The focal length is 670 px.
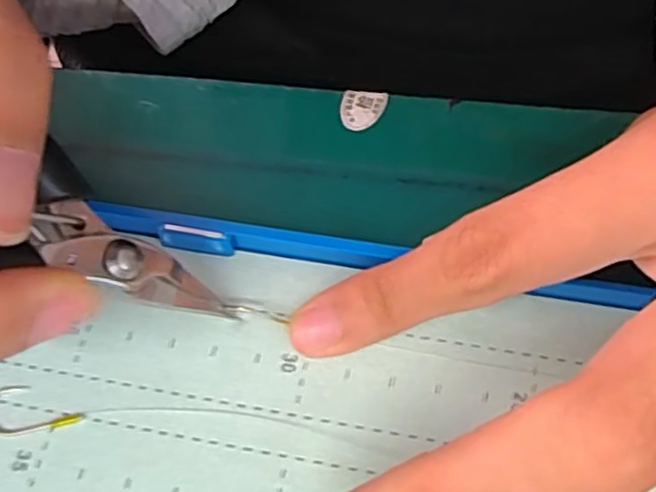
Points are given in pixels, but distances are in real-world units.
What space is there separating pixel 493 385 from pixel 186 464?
0.07m

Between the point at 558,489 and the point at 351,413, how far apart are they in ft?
0.18

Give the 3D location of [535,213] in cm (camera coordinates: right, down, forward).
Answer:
(3.9, -0.6, 12.6)

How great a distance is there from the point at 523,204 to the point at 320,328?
50mm

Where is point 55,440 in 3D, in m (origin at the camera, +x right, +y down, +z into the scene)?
(-0.058, 0.041, 0.143)

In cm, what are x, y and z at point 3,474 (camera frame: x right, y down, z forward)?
(-6.8, 4.8, 14.0)

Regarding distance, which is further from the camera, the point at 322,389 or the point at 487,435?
the point at 322,389

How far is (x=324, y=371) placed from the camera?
147mm

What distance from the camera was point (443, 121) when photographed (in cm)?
18.1

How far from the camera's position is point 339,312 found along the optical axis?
14.3 centimetres

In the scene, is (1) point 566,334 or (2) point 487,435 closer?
(2) point 487,435

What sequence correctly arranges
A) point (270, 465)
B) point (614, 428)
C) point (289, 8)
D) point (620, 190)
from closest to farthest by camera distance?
point (614, 428) < point (620, 190) < point (270, 465) < point (289, 8)

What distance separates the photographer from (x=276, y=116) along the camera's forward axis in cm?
18.4

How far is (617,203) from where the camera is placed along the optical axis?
0.387 ft

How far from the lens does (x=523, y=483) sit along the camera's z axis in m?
0.10

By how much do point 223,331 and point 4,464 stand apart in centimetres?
5.3

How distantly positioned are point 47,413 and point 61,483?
0.01 metres

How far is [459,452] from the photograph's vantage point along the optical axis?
10.4cm

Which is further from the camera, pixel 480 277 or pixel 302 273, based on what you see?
pixel 302 273

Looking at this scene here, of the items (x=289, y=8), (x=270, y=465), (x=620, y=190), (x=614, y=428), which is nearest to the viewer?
(x=614, y=428)

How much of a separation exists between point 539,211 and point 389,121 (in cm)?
6.7

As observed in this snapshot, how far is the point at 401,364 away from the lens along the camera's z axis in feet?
0.48

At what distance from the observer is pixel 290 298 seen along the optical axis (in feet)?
0.51
